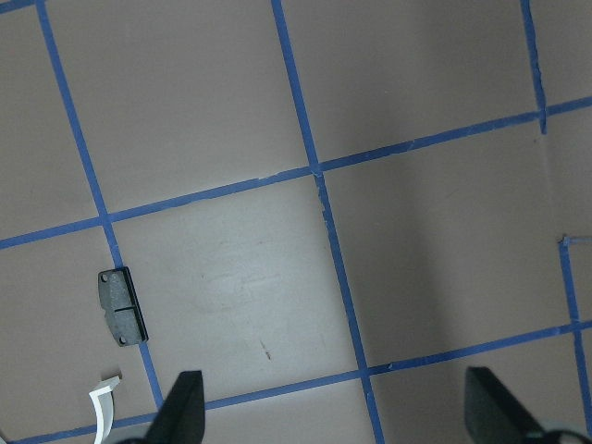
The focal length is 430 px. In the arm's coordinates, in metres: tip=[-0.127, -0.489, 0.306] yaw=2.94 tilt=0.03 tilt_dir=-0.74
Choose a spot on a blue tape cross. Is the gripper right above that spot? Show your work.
Blue tape cross: at (104, 222)
Where the gripper would land: (319, 247)
Error right in the picture: about -0.238 m
Error up in the picture: about 0.034 m
Picture right, in the arm's axes = (cos(yaw), sin(yaw)) = (cos(2.94), sin(2.94)) = (-0.980, 0.200)
Picture up, in the arm's axes = (-sin(yaw), cos(yaw)) = (-0.200, -0.980)
Move = error right * picture right + error up * picture up = -0.238 * (-0.980, 0.200) + 0.034 * (-0.200, -0.980) = (0.226, -0.081) m
Target = tip + move = (-0.127, -0.489) + (0.226, -0.081) = (0.099, -0.570) m
Length of the move = sqrt(0.226^2 + (-0.081)^2) = 0.240 m
Lined up (within 0.02 m)? 0.240 >= 0.02, so no
